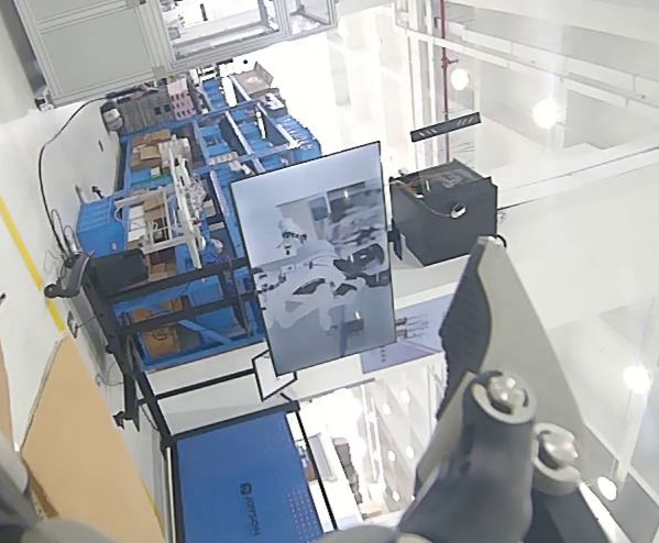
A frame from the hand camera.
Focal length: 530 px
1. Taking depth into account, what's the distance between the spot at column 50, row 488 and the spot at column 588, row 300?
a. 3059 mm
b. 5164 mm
b
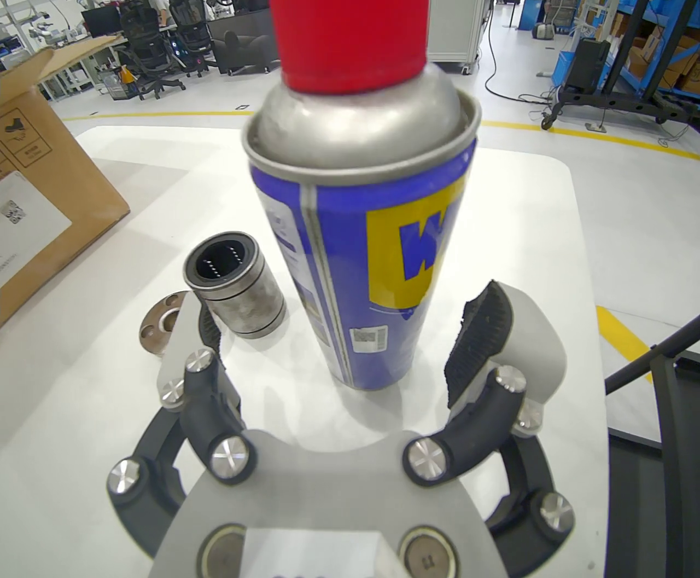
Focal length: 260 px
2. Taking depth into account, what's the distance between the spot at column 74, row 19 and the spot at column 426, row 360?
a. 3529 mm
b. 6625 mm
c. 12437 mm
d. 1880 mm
b
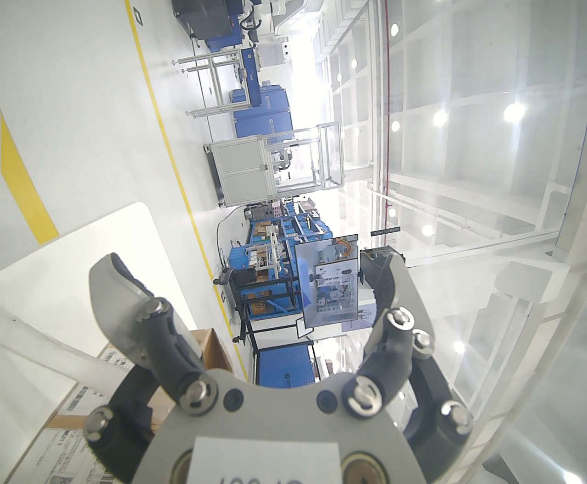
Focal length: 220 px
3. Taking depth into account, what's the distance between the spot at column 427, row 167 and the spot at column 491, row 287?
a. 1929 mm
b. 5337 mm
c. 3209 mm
c
